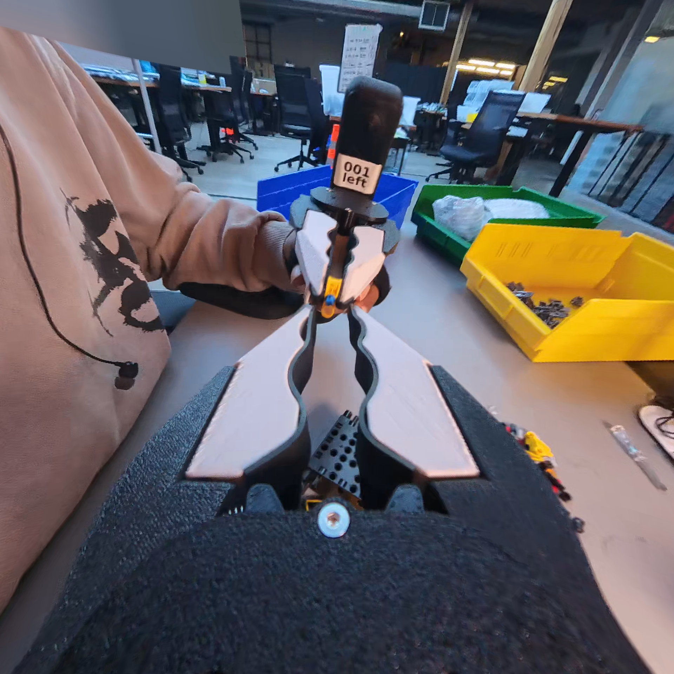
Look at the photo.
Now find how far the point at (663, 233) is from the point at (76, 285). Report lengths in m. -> 5.469
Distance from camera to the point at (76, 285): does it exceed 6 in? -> Yes.
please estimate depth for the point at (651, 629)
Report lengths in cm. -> 17.5
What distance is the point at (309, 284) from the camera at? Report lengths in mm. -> 171
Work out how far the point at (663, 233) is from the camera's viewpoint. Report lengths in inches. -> 137.0
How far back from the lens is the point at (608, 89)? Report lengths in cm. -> 439.6
